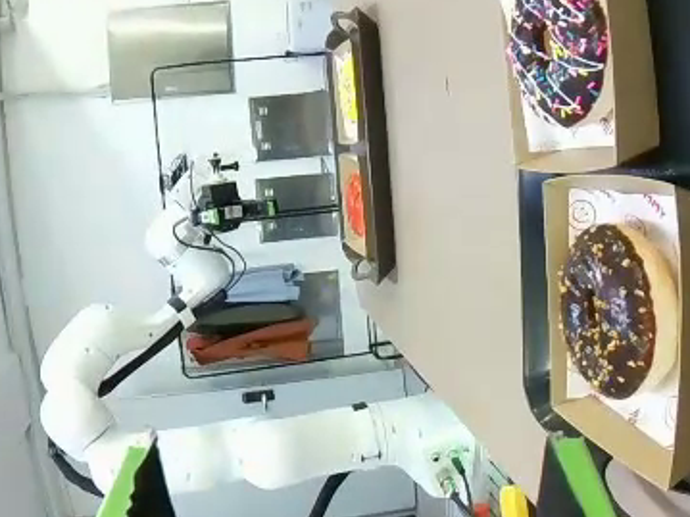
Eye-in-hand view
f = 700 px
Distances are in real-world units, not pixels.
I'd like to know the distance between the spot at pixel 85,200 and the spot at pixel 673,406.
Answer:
Roughly 173.8 inches.
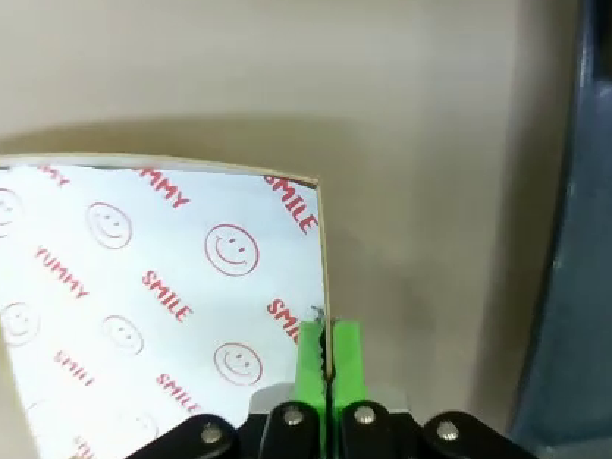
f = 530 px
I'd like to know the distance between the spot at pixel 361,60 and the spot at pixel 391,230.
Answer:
Roughly 2.2 inches.
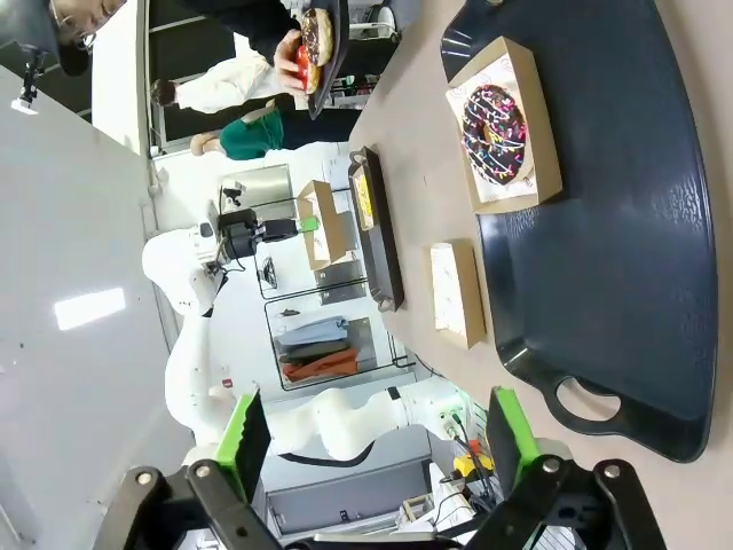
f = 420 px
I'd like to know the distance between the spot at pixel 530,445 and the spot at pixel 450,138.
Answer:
Roughly 18.8 inches.
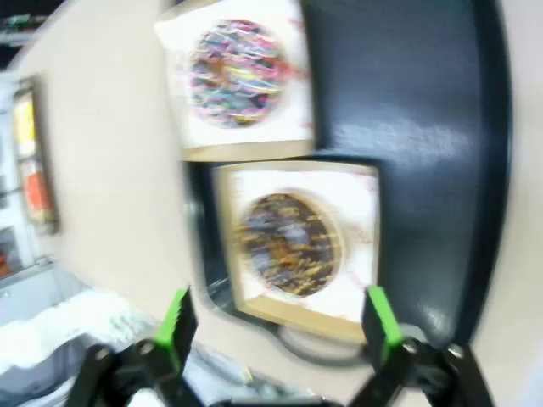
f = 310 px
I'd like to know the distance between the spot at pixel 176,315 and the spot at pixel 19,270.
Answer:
Roughly 173.9 inches.
